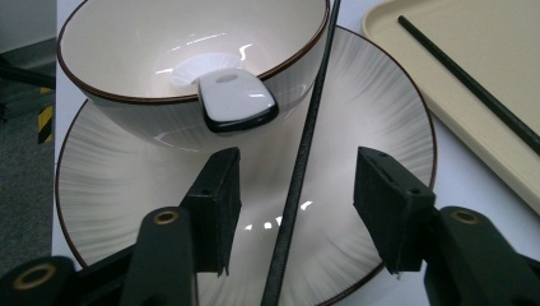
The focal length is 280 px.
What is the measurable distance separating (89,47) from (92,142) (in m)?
0.050

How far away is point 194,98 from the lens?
8.9 centimetres

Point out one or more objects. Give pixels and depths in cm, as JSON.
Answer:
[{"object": "bowl", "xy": [191, 51], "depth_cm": 16.7}, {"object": "plate", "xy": [382, 128], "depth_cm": 15.2}]

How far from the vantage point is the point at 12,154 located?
0.886m

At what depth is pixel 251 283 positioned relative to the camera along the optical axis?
120 millimetres

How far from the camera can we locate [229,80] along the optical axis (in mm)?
74

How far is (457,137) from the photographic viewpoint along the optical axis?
159mm

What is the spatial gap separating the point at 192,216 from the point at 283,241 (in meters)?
0.065

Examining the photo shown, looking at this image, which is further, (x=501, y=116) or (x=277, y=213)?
(x=501, y=116)

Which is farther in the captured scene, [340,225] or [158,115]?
[340,225]

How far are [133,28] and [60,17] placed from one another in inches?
7.30

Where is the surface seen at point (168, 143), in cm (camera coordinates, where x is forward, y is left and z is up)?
(11.2, 4.1, 0.4)

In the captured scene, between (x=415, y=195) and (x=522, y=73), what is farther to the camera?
(x=522, y=73)

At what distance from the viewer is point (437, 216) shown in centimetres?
6.5

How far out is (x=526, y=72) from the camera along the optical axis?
17.9cm

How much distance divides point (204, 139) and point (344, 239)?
75mm

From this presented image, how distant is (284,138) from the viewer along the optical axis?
16.0 cm

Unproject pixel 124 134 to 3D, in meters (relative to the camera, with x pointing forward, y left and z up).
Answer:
(0.165, 0.088, 0.011)
